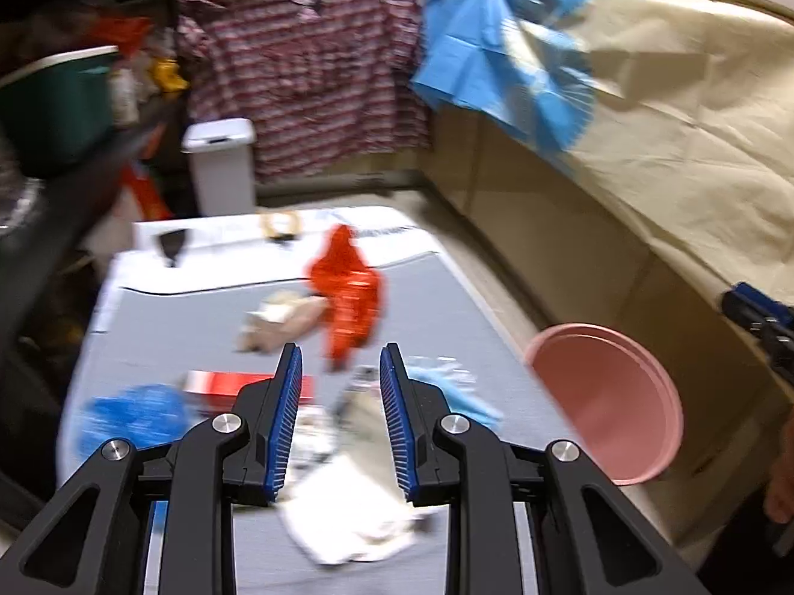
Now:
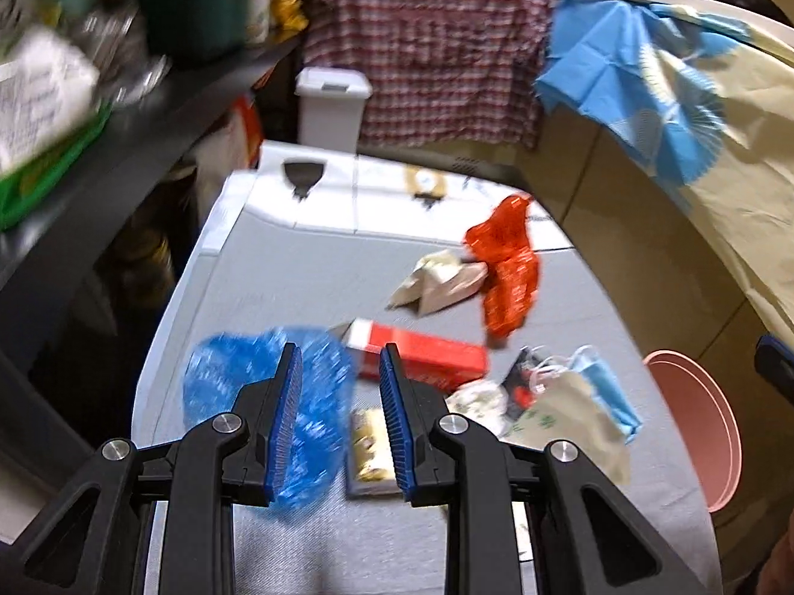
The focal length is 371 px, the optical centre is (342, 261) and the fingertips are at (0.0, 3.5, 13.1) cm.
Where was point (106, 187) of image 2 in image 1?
[8, 298]
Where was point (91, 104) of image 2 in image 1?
out of view
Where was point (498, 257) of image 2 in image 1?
[331, 285]
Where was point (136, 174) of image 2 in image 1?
[29, 280]
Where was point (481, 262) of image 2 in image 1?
[320, 293]
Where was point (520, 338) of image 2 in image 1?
[363, 357]
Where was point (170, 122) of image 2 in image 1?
[50, 229]
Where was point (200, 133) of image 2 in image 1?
[77, 229]
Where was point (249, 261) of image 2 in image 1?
[129, 332]
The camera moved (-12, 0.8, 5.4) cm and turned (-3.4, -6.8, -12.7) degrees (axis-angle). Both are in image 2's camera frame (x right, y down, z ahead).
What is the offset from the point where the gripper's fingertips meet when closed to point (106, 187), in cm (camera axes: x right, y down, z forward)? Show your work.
Same point in image 1: (8, 298)
Lens distortion: too large to triangulate
Depth ≈ 17.2 cm
Right of the camera ≈ -13.0 cm
Down from the camera ≈ -4.1 cm
Offset = (right, down, depth) - fingertips = (-13.0, -4.1, 17.2) - (0.0, 3.5, 13.1) = (-13.0, -7.6, 4.1) cm
Between the fingers? no
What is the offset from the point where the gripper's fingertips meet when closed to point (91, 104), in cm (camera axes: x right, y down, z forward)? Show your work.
Same point in image 1: out of view, so can't triangulate
Depth ≈ 18.3 cm
Right of the camera ≈ -16.2 cm
Down from the camera ≈ -10.2 cm
Offset = (right, down, depth) - fingertips = (-16.2, -10.2, 18.3) - (0.0, 3.5, 13.1) = (-16.2, -13.7, 5.2) cm
Between the fingers? no
